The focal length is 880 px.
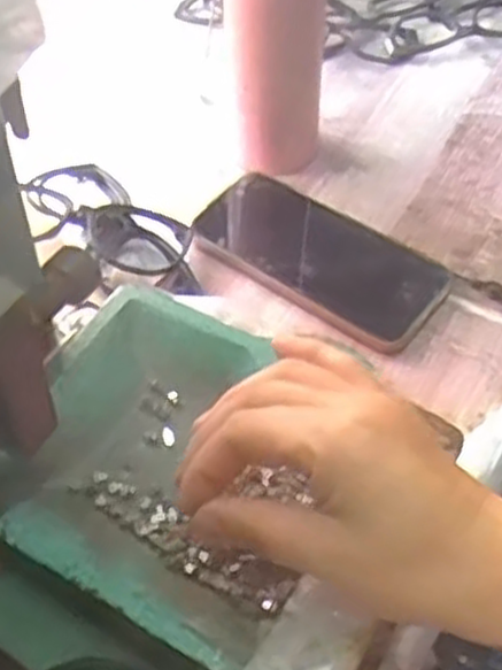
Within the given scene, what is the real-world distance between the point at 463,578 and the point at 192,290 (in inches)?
11.00

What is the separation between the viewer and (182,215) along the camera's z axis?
0.68 metres

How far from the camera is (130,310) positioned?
0.46m

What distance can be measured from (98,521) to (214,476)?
7.4cm

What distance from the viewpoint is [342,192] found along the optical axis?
0.62 metres

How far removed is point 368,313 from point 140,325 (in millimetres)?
152

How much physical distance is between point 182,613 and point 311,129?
345mm

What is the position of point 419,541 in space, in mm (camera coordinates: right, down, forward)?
(56, 68, 312)

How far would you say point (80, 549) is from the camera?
14.83 inches

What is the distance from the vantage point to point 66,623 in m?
0.39

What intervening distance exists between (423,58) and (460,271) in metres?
0.23

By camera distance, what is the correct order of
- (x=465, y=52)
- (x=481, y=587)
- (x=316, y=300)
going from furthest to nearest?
1. (x=465, y=52)
2. (x=316, y=300)
3. (x=481, y=587)

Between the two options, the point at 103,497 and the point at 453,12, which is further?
the point at 453,12

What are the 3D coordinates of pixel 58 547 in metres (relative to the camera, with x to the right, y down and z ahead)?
(-0.081, 0.088, 0.377)

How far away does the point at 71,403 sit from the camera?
431 mm

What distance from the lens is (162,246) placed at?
0.57 meters

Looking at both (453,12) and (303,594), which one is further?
(453,12)

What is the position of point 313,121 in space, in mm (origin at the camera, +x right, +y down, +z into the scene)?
(42, -145, 592)

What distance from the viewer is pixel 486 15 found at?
29.38 inches

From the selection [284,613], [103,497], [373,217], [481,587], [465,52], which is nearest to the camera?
[481,587]

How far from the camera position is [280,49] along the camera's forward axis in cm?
55.0

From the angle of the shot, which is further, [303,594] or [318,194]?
[318,194]

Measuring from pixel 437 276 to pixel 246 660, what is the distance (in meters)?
0.28
